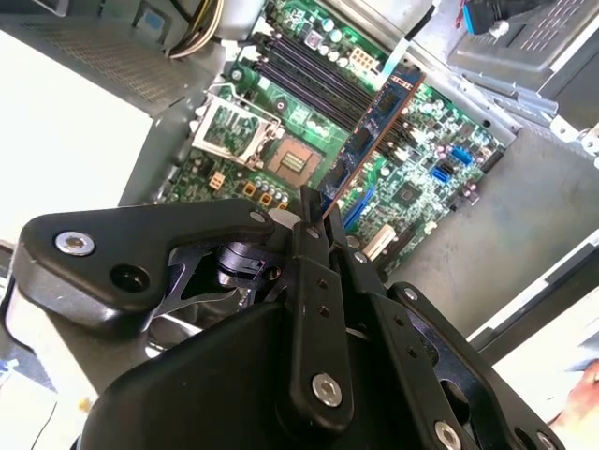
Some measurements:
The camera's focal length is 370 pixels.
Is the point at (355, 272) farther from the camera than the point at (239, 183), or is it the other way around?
the point at (239, 183)
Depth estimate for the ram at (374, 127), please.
139 mm
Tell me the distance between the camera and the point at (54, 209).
210 mm
